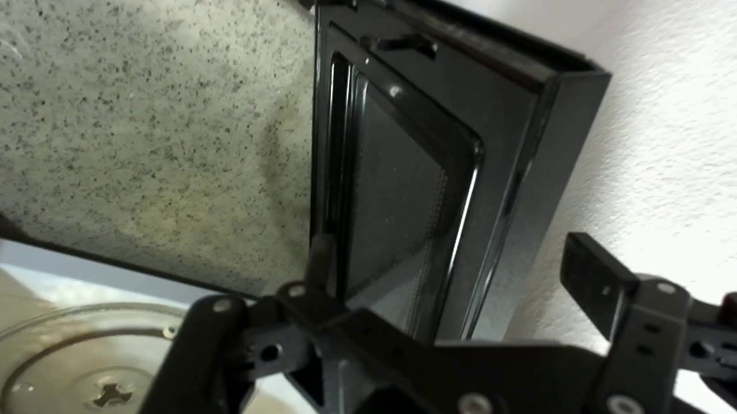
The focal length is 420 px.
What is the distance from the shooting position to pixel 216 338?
0.095 meters

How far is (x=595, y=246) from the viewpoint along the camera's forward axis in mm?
144

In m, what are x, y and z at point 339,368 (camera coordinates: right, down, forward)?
(-0.007, 0.036, 0.095)

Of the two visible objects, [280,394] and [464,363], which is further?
[280,394]

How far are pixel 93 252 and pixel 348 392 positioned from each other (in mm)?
402

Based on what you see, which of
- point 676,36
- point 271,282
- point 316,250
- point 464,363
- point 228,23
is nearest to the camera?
point 464,363

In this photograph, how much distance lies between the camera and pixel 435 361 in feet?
0.264

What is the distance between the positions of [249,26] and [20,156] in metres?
0.211

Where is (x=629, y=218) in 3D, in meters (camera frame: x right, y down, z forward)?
(0.221, 0.009, 0.362)

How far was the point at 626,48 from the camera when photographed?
410 millimetres

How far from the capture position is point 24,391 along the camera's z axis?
0.414 m

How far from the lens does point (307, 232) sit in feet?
1.615

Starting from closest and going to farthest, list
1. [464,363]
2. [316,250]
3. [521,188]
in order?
1. [464,363]
2. [316,250]
3. [521,188]

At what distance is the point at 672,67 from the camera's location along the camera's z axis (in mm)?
373

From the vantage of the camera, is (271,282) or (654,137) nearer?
(654,137)

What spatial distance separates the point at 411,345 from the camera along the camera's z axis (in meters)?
0.088

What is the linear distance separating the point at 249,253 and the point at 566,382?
430mm

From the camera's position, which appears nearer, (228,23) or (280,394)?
(228,23)

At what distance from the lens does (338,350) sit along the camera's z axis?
9.0 cm

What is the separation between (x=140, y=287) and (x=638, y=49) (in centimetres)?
52.5

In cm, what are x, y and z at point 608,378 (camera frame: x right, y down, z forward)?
(4.2, 3.1, 7.6)

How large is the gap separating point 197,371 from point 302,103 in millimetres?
340

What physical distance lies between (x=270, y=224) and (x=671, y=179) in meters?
0.378
